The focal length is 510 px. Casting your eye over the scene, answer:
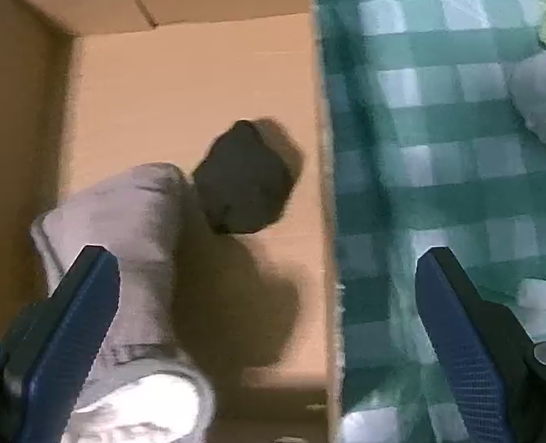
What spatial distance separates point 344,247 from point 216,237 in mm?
86

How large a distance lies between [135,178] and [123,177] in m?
0.02

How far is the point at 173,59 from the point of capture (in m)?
0.36

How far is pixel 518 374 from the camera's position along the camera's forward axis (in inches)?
2.95

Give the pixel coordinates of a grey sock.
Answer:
(129, 264)

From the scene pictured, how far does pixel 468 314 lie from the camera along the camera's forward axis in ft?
0.29

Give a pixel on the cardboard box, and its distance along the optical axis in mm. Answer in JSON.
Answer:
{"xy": [6, 142], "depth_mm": 317}

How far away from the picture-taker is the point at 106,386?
0.19 m

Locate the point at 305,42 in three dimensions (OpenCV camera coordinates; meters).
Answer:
(0.024, -0.131, 0.352)

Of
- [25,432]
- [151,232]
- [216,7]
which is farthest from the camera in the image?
[216,7]

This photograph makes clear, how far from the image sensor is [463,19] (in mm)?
344

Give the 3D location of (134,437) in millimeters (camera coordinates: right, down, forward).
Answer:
(-66, 109, 225)

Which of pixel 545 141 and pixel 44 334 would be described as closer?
pixel 44 334

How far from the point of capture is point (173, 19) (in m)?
0.36

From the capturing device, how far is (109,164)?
0.36 metres

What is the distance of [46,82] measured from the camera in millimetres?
364

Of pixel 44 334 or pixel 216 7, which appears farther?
pixel 216 7

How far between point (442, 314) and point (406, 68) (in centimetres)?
28.1

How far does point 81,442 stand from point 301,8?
320 millimetres
